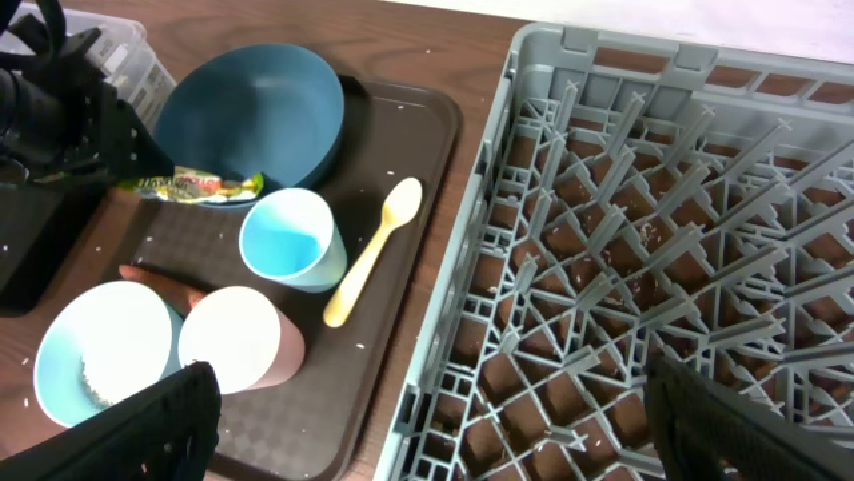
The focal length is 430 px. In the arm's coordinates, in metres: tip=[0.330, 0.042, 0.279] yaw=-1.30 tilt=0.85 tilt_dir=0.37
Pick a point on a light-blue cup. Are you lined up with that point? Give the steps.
Light-blue cup: pixel (291, 246)
Going straight down, the gripper lands at: (460, 422)
Error right in the picture ≈ -0.146 m
Error up in the picture ≈ 0.143 m
Picture right, in the arm's axes = (cos(yaw), sin(yaw)) = (cos(-1.30), sin(-1.30)) = (0.267, -0.964)
Picture up, in the arm's axes = (-sin(yaw), cos(yaw)) = (0.964, 0.267)
Move = error right × picture right + error up × picture up = -0.146 × (0.267, -0.964) + 0.143 × (0.964, 0.267) = (0.099, 0.179) m
Target = tip + move = (0.330, 0.042) + (0.099, 0.179) = (0.429, 0.221) m
Length of the move = √(0.099² + 0.179²) = 0.205 m
Lined up (within 0.02 m)? 0.205 ≥ 0.02, so no
